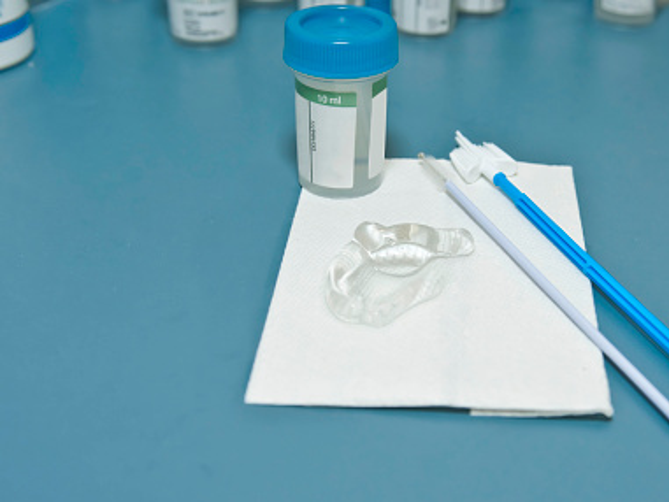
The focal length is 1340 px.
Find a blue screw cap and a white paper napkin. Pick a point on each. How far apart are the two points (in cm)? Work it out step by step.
Blue screw cap: at (341, 43), depth ≈ 45.1 cm
White paper napkin: at (439, 332), depth ≈ 43.2 cm
Gap across the image ≈ 10.3 cm
Depth gap = 45.1 − 43.2 = 1.9 cm
Distance = √(gap across the image² + depth gap²) = √(10.3² + 1.9²) = 10.5 cm
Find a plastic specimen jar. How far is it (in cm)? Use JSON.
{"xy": [341, 95], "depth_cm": 46.3}
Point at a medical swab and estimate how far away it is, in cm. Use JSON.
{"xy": [643, 388], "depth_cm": 41.5}
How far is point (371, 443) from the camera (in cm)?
40.1
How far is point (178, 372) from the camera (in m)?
0.418
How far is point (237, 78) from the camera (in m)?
0.582
